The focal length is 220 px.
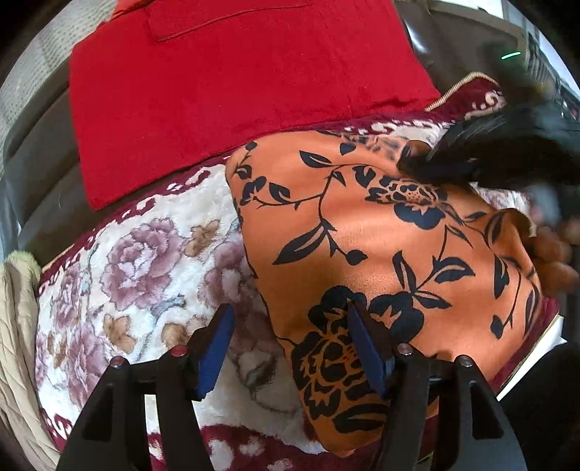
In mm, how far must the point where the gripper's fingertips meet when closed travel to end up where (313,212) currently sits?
63

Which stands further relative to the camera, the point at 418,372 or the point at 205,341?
the point at 205,341

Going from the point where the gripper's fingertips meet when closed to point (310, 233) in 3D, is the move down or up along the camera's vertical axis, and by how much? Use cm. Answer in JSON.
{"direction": "up", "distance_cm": 4.4}

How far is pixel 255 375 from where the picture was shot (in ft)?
0.49

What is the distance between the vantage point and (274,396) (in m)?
0.14

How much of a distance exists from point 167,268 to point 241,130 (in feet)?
0.91

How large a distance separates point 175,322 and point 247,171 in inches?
6.13

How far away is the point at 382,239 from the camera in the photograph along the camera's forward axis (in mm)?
125

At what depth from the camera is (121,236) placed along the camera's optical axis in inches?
10.30

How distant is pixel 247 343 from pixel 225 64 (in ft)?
1.50

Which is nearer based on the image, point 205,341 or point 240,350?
point 205,341

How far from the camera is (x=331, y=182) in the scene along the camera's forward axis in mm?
157

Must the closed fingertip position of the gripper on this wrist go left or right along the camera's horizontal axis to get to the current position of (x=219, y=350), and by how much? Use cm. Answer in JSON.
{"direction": "left", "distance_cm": 3.1}

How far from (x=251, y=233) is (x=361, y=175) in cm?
9.5

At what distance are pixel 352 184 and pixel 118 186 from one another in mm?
430

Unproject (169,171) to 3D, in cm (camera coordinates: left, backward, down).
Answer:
(22.4, -35.5, -14.6)

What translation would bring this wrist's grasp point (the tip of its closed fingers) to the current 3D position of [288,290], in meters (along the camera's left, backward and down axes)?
(0.000, -0.004, -0.009)

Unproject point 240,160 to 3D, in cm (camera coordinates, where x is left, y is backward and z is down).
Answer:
(4.6, -19.3, -8.3)

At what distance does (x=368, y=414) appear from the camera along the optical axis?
80 millimetres

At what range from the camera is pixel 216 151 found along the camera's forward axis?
36.2cm

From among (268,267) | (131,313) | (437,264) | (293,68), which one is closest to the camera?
(437,264)

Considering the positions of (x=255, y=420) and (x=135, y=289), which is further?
(x=135, y=289)

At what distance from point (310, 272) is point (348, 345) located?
4.8 centimetres

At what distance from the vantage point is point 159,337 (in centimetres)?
17.8

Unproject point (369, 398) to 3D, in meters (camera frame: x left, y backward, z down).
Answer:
(-0.039, -0.084, 0.072)

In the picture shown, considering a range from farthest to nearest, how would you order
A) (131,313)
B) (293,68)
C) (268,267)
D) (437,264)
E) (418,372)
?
(293,68) → (131,313) → (268,267) → (437,264) → (418,372)

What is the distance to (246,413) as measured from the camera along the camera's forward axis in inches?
5.23
